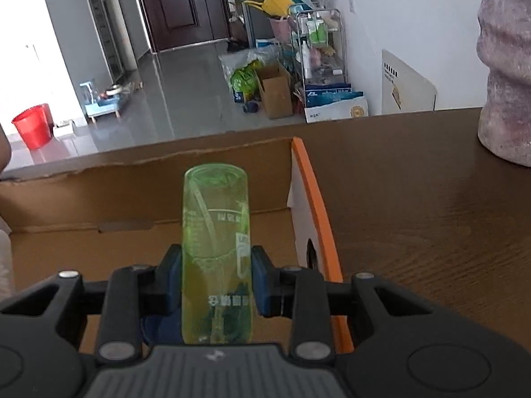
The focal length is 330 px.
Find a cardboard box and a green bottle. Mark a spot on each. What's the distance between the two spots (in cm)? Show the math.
Cardboard box: pixel (276, 90), depth ≈ 199.3 cm
Green bottle: pixel (219, 302), depth ≈ 11.2 cm
Difference in the image plane ≈ 67.4 cm
Depth difference = 199.3 − 11.2 = 188.1 cm
Distance = √(difference in the image plane² + depth difference²) = √(67.4² + 188.1²) = 199.8 cm
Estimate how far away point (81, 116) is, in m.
2.670
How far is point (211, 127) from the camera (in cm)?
224.3
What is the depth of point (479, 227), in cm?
21.3
